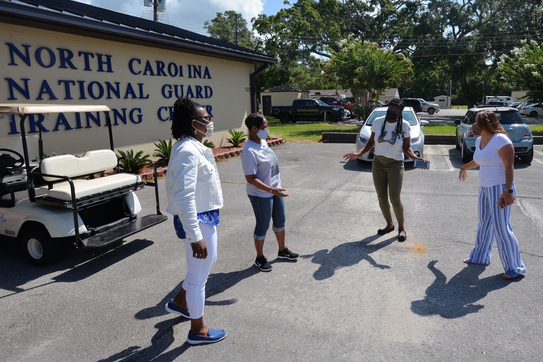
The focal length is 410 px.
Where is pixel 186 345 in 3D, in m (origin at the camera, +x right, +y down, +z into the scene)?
(-0.66, 1.28, 3.15)

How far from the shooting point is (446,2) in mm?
32906

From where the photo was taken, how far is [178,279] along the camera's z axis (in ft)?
14.3

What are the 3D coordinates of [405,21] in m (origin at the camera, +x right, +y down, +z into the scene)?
(12.40, -14.68, 37.59)

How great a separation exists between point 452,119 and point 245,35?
32.5 metres

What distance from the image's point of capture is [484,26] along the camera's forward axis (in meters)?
31.6

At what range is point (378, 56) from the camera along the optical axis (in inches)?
732

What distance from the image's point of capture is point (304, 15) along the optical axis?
1478 inches

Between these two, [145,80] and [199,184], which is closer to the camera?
[199,184]

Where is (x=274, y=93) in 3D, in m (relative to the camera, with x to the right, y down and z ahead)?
(0.25, -7.44, 34.47)

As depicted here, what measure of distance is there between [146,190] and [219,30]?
2010 inches

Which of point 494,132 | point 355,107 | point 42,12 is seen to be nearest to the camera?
point 494,132

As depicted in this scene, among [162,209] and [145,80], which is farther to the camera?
[145,80]

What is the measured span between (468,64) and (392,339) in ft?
109

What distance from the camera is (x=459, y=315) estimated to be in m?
3.50

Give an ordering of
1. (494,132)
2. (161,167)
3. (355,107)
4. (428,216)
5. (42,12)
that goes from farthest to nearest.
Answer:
1. (355,107)
2. (161,167)
3. (42,12)
4. (428,216)
5. (494,132)

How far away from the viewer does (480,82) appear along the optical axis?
140 ft

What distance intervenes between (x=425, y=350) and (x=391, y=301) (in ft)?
2.55

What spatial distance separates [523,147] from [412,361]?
9.31 meters

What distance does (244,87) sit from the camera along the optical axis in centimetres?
1538

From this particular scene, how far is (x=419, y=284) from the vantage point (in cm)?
410

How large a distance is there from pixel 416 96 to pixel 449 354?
234 feet
